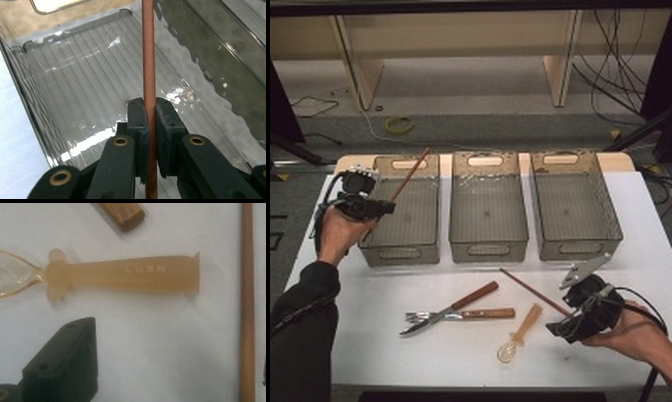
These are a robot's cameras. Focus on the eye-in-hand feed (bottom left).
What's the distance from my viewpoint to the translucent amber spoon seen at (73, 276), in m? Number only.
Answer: 0.151
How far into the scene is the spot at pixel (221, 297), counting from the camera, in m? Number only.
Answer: 0.147
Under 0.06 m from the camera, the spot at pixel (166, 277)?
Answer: no
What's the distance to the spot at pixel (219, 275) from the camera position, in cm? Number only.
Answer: 15.0
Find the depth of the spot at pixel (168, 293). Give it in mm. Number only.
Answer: 151
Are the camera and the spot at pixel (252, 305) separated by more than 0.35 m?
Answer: no
